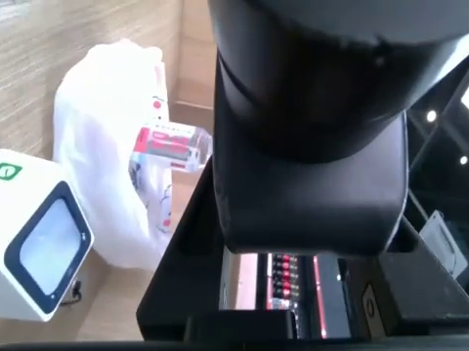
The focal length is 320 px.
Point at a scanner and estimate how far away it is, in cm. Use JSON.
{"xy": [16, 239], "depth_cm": 22.0}
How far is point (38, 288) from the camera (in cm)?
25.0
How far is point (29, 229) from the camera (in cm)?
23.3
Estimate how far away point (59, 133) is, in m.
0.320
